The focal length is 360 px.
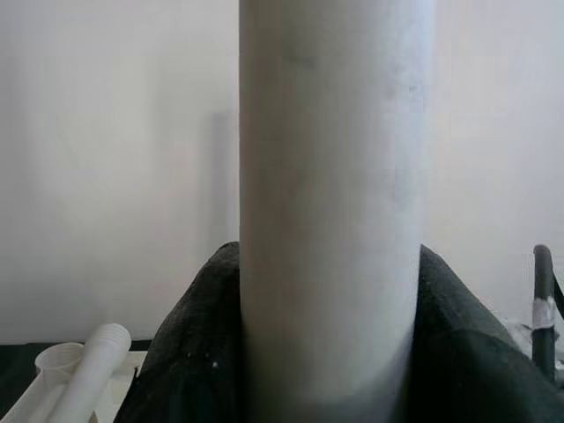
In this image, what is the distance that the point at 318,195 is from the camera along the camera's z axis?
55mm

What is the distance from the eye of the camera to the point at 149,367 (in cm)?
5.8

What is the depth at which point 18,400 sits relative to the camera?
47.4cm

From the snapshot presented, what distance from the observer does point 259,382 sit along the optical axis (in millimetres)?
64

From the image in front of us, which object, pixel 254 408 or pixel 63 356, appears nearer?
pixel 254 408

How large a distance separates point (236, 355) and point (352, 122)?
4.4 cm

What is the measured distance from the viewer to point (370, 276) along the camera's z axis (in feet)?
0.187

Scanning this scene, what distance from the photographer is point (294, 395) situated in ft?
0.201

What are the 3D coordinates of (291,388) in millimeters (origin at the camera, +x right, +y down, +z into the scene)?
(1, 31, 62)

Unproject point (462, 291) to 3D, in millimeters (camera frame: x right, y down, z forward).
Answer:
(32, 15, 64)

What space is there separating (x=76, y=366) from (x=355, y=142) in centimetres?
60.4

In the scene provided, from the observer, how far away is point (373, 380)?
0.199 ft

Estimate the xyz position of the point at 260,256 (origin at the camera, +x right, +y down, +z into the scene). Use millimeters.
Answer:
(-4, 8, 60)

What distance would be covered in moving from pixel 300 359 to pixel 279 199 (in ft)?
0.090

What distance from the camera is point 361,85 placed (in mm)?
53

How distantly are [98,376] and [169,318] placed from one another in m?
0.565

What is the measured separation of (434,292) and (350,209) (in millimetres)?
22

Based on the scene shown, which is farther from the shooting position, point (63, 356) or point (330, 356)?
point (63, 356)

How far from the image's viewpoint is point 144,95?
50.6 cm

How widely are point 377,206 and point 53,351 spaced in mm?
599

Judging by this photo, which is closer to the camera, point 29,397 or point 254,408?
point 254,408
